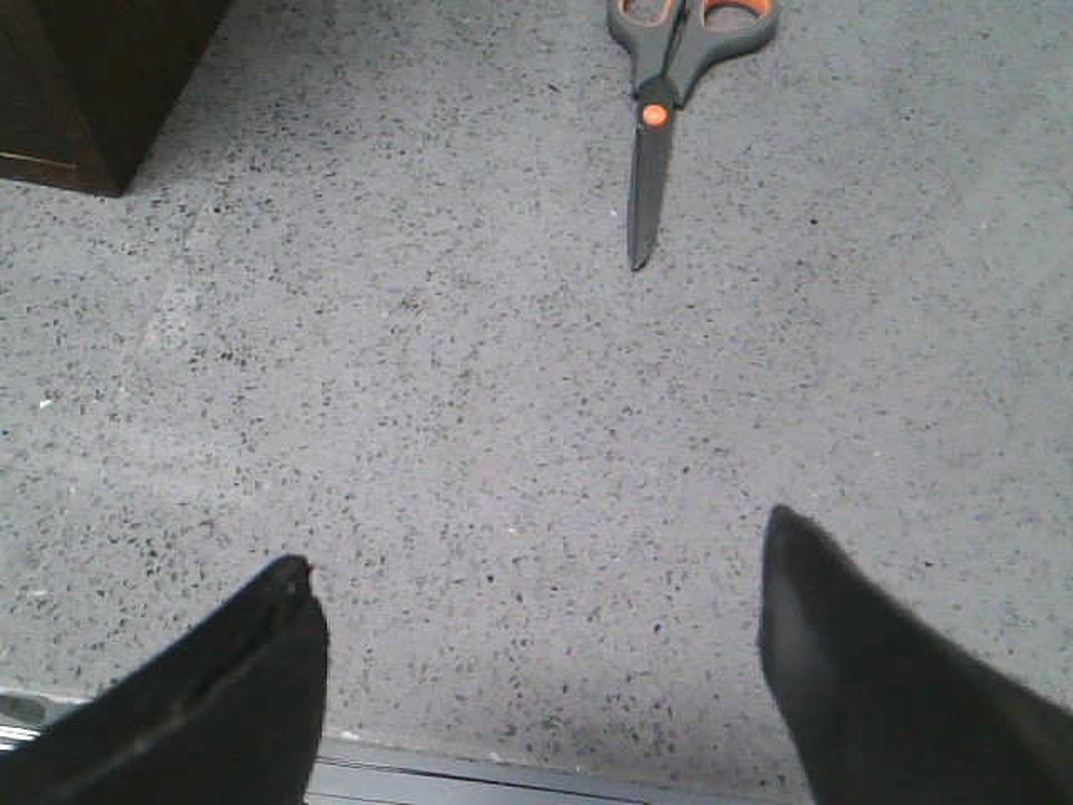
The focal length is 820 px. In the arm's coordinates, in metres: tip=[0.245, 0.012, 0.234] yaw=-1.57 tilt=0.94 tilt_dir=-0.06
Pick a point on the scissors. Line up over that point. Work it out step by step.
Scissors: pixel (669, 101)
Where the gripper would land: (514, 764)
Error right in the image ≈ 0.066 m
Error up in the image ≈ 0.257 m
Image right, in the arm's axes = (cos(yaw), sin(yaw)) = (cos(-1.57), sin(-1.57)) = (0.001, -1.000)
Image up, in the arm's axes = (-sin(yaw), cos(yaw)) = (1.000, 0.001)
Move = error right × image right + error up × image up = 0.066 × (0.001, -1.000) + 0.257 × (1.000, 0.001) = (0.257, -0.066) m
Target = tip + move = (0.245, 0.012) + (0.257, -0.066) = (0.502, -0.054) m
Length of the move = √(0.257² + (-0.066)²) = 0.265 m
Already lined up (within 0.02 m)? 0.265 ≥ 0.02, so no
